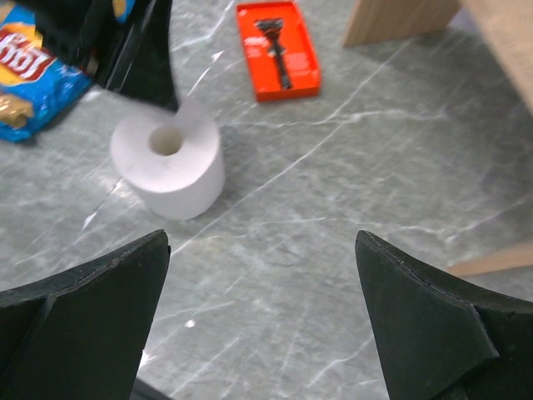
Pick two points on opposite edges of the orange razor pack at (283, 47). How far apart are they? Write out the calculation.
Actual span ≈ 10.3 cm
Opposite edges: (246, 56), (311, 42)
Span in pixels = √((311 - 246)² + (56 - 42)²) = 66 px
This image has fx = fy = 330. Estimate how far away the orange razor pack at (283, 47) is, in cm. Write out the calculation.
Depth = focal length · actual span / span in pixels = 330 · 10.3 / 66 = 51.5 cm
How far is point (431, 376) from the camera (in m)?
0.078
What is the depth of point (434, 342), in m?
0.077
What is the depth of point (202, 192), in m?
0.360
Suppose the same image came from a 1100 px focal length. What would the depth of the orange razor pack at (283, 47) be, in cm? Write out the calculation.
Depth = focal length · actual span / span in pixels = 1100 · 10.3 / 66 = 171.7 cm
